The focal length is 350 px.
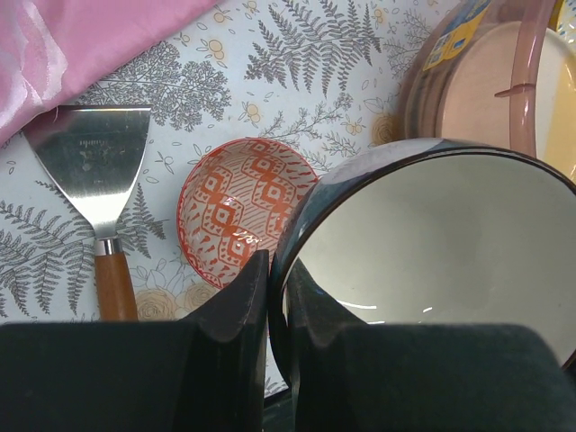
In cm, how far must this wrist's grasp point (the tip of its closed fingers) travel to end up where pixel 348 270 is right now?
3.3

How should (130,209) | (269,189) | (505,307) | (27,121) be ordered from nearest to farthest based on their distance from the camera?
1. (505,307)
2. (27,121)
3. (130,209)
4. (269,189)

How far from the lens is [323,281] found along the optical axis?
6.01 inches

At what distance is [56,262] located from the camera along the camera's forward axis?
0.258 metres

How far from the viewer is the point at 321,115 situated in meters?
0.342

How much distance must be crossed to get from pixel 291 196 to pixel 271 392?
0.192 m

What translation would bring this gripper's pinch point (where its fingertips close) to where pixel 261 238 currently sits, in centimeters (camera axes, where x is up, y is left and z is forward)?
(0.2, 1.6, 16.1)

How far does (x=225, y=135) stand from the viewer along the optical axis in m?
0.304

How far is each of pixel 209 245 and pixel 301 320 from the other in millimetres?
218

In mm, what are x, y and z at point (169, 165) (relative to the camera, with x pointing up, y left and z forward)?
(44, 90, 287)

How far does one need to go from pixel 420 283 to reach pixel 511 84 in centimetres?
16.1

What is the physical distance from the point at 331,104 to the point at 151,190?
188 mm

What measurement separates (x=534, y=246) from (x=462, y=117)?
0.217 m

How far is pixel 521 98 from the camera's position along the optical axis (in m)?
0.224

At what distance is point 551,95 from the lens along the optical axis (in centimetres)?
35.7

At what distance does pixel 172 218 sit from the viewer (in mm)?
291

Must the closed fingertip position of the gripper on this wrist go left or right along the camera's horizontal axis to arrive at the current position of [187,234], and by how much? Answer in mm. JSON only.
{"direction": "left", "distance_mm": 67}

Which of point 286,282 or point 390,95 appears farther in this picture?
point 390,95

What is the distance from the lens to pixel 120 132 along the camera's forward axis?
0.267m

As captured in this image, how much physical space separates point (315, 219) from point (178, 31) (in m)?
0.253

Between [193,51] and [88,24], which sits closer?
[88,24]

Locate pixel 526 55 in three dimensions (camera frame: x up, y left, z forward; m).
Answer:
(0.104, -0.156, 0.222)

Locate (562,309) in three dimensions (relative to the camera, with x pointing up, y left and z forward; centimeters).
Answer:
(-3.3, -10.4, 12.9)

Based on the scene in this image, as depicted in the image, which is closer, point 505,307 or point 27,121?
point 505,307

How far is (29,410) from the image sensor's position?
0.029 m

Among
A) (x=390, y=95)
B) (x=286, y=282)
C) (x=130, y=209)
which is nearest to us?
(x=286, y=282)

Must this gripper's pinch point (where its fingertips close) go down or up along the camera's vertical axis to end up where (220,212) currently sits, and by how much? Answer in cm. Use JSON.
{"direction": "up", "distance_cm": 2.3}
